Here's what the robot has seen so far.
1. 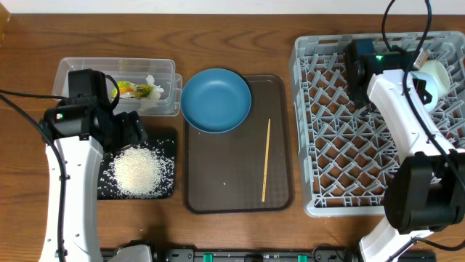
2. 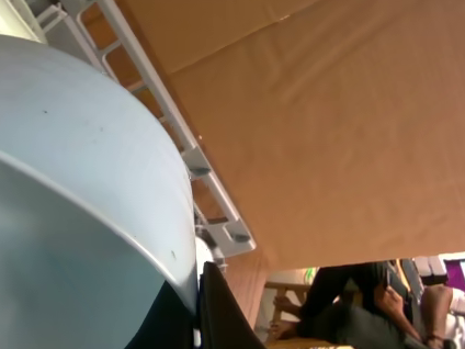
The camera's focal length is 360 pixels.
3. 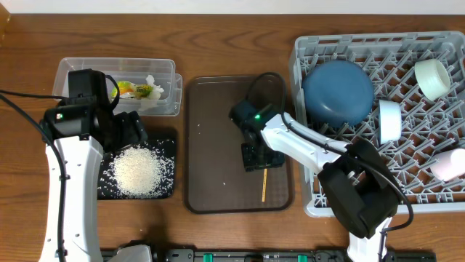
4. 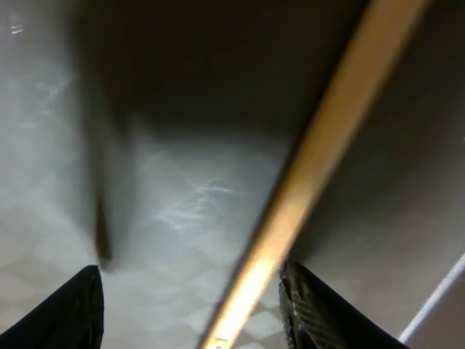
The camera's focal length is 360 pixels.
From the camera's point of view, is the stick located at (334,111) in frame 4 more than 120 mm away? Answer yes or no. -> No.
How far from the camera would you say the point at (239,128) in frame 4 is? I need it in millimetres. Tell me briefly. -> Depth: 78 mm.
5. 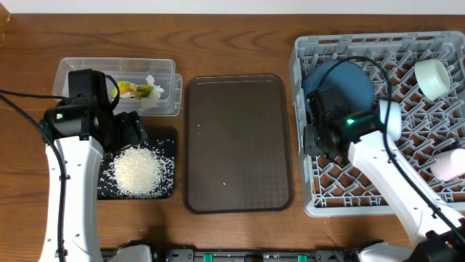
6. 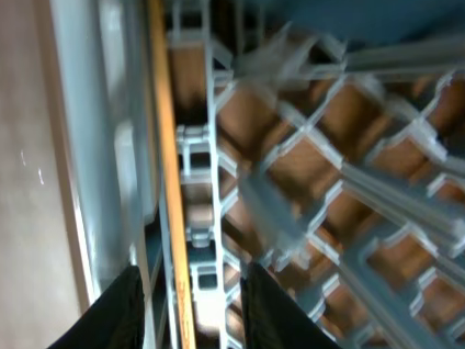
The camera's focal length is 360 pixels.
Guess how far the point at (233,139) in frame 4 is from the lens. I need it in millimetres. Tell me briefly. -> It's 80 mm away.
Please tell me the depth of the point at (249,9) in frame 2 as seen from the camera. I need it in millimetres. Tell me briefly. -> Looks like 442 mm.
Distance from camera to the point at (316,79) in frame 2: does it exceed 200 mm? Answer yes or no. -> Yes.
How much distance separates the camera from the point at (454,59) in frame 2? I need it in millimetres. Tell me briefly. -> It's roughly 420 mm from the lens.
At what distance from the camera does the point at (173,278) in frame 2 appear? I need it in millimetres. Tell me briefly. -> 71 mm from the camera.
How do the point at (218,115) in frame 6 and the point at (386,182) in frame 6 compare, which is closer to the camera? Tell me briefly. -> It looks like the point at (386,182) in frame 6 is nearer.
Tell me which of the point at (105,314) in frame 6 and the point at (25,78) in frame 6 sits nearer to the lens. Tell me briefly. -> Should be the point at (105,314) in frame 6.
